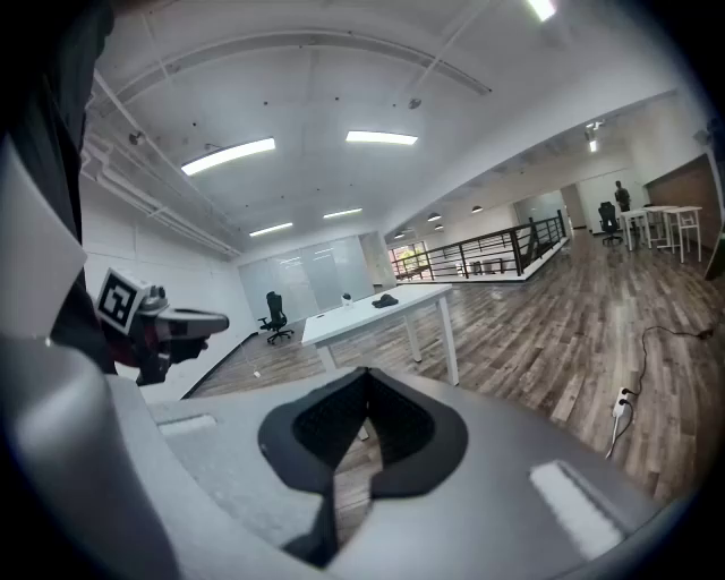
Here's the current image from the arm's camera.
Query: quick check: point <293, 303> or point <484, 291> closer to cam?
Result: Point <484, 291> is nearer.
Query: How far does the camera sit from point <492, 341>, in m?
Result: That's 1.26 m.
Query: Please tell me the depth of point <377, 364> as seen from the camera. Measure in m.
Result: It's roughly 1.54 m from the lens.
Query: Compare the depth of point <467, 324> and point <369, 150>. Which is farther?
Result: My answer is point <369, 150>.
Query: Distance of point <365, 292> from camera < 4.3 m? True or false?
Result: false
